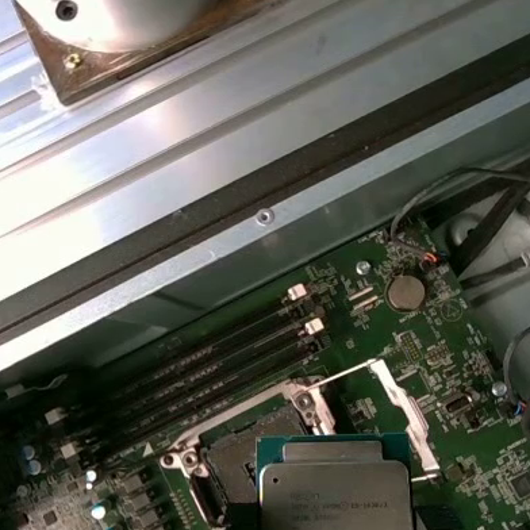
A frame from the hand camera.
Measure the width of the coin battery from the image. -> 21 mm
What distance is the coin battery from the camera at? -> 297 mm
